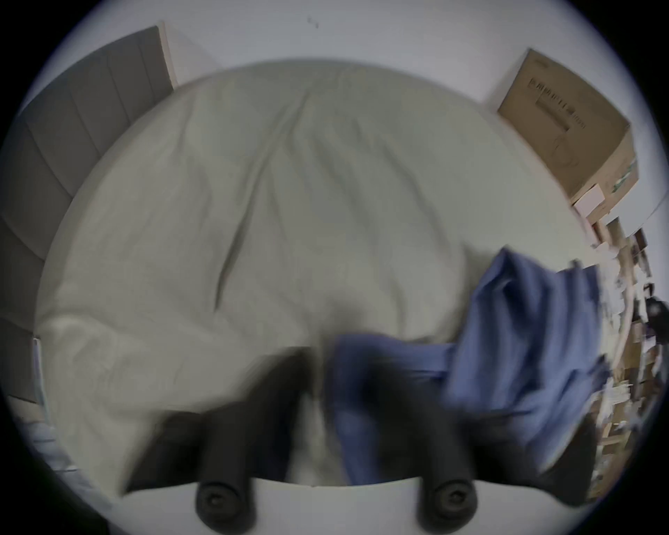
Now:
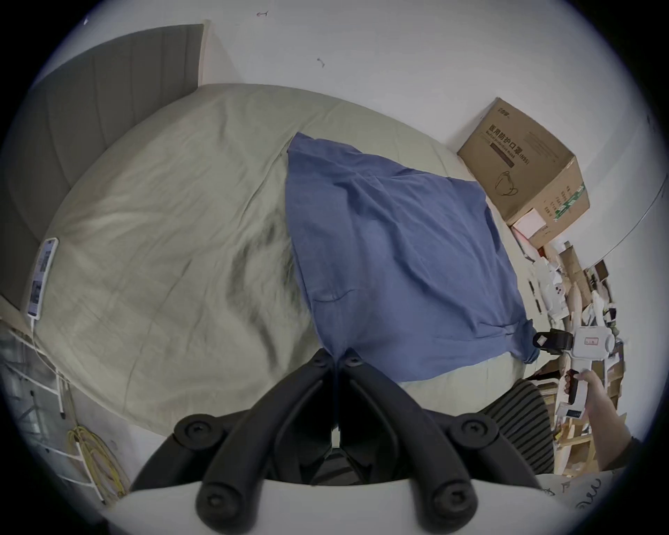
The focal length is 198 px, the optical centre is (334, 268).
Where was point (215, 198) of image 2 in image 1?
[161, 278]
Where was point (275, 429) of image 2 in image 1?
on the gripper
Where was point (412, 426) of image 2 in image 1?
on the gripper
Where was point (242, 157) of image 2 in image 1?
[207, 179]
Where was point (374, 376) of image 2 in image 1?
on the gripper
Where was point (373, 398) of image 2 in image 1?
on the gripper
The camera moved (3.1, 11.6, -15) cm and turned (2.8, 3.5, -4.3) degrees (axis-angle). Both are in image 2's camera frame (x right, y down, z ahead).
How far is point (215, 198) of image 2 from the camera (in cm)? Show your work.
Match in image 1: (161, 278)
Lens distortion: too large to triangulate
Depth ≈ 27.1 cm
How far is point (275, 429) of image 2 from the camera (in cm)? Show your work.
Match in image 1: it moves with the camera, so can't triangulate
Depth ≈ 4.8 cm
